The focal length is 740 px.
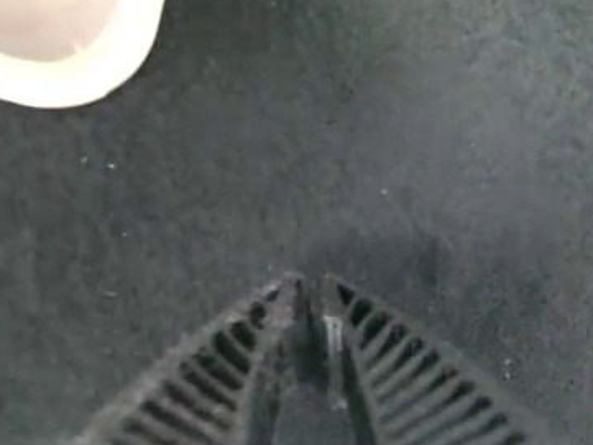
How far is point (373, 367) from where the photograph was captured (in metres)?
0.11

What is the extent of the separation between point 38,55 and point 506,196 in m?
0.09

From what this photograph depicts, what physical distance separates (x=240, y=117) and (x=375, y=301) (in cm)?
4.3

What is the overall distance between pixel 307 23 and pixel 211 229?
4.3cm

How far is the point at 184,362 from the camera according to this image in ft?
0.36

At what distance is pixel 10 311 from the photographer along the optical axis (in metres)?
0.14

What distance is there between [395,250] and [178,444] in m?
0.06

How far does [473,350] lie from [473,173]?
0.115 ft

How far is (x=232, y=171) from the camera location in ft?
0.46

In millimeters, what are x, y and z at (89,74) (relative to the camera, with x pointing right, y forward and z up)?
(-34, 131, 25)

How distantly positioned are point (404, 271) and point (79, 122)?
0.211 ft

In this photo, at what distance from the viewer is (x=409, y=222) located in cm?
14.2

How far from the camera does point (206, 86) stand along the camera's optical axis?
5.49 inches

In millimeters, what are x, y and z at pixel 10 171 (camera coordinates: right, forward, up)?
(-48, 135, 9)

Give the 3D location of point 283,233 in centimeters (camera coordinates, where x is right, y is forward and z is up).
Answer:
(-0.2, 14.0, -0.2)

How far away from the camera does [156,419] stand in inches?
4.01

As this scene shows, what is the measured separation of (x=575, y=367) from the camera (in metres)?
0.14

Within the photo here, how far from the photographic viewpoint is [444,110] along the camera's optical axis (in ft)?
0.47
